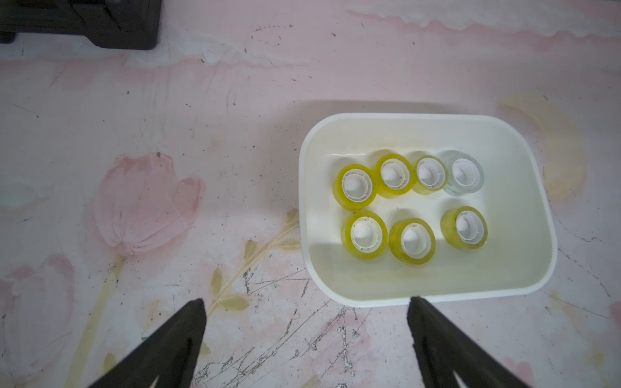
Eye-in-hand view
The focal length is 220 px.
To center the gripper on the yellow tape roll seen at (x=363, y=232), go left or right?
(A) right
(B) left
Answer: A
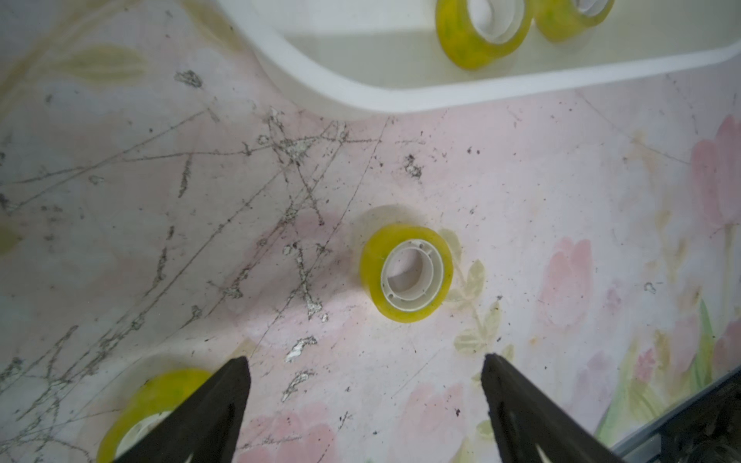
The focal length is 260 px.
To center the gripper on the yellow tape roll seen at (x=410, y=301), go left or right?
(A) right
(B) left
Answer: A
